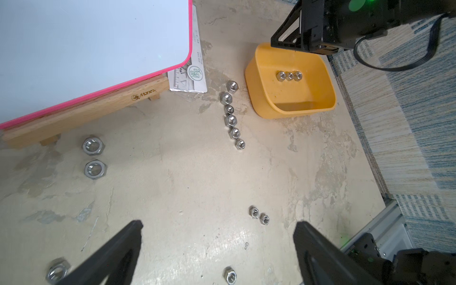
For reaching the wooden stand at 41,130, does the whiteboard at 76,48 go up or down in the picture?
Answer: down
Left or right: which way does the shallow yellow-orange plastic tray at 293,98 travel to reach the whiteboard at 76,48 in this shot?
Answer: left
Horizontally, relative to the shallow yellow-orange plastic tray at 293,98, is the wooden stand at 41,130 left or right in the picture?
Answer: left
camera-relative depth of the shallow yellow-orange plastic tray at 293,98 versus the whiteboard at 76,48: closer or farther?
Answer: farther
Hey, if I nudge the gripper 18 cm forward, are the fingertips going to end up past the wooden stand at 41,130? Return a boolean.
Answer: True
